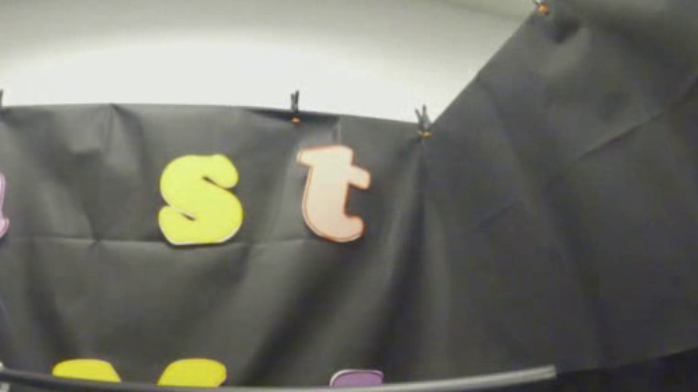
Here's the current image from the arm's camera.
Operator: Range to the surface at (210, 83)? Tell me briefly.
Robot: Maybe 1.72 meters.
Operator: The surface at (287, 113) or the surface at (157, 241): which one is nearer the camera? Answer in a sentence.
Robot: The closer one is the surface at (157, 241).
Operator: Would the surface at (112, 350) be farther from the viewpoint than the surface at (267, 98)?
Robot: nope
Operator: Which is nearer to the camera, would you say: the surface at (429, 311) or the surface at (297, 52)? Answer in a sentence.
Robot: The surface at (429, 311) is closest.
